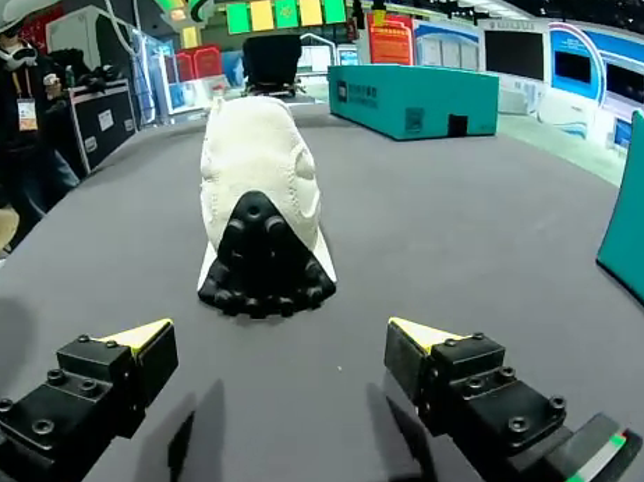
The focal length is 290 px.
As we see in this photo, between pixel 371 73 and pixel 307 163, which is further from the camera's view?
pixel 371 73

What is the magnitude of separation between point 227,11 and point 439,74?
771.1 centimetres

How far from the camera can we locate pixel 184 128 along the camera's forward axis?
30.13 inches

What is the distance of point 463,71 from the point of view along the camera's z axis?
1.561ft

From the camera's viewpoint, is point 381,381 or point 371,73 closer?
point 381,381

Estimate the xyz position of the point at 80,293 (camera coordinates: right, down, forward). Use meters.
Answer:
(-0.194, 0.048, 0.179)

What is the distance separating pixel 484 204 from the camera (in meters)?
0.29

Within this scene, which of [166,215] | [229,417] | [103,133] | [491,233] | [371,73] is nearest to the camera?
[229,417]

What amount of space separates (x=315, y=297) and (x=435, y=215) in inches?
6.45

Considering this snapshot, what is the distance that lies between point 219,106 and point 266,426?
6.43 inches

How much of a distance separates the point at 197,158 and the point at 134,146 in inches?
12.39

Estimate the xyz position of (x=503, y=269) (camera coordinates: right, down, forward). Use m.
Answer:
(0.146, 0.025, 0.203)

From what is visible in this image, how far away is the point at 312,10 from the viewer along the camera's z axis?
18.891 ft

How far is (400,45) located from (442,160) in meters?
7.63

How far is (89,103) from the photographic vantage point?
59.40 inches

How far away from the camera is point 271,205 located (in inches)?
5.52

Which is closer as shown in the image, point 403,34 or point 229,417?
point 229,417

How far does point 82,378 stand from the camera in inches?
2.19

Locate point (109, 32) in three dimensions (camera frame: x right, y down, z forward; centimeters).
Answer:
(-339.4, -343.3, 299.8)

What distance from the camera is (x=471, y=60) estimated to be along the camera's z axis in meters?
5.85

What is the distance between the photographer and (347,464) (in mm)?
100

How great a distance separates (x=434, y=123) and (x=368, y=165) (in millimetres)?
222

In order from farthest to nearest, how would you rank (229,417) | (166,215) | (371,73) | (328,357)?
(371,73) → (166,215) → (328,357) → (229,417)
